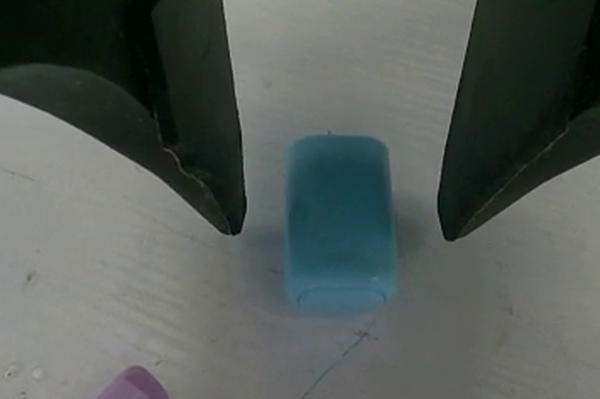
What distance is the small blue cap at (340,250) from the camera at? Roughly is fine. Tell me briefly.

Roughly 14 centimeters from the viewpoint.

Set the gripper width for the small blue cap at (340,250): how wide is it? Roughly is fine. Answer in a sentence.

I'd estimate 2 centimeters.

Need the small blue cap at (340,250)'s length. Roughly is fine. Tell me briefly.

Around 4 centimeters, longest side.

